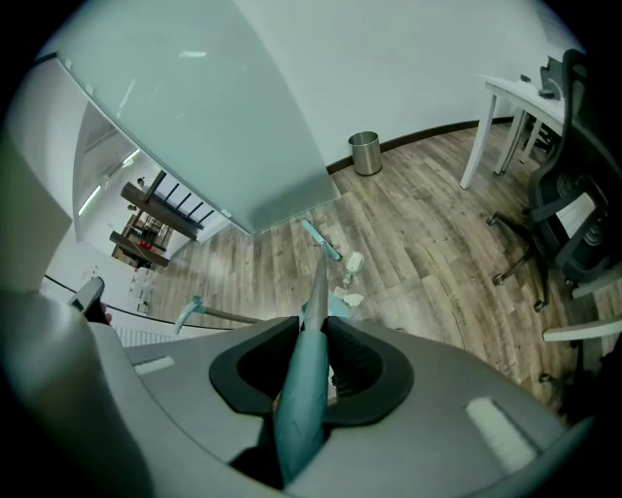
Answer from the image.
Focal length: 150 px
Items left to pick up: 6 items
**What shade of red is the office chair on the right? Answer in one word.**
Black

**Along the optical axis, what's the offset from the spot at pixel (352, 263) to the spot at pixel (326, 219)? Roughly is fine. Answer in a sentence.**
The distance from the camera to the spot at pixel (326, 219) minus the distance to the spot at pixel (352, 263) comes out to 0.25 m.

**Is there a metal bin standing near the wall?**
Yes, there is.

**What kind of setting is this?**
It looks like an office room with a frosted glass partition.

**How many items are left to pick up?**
6 items

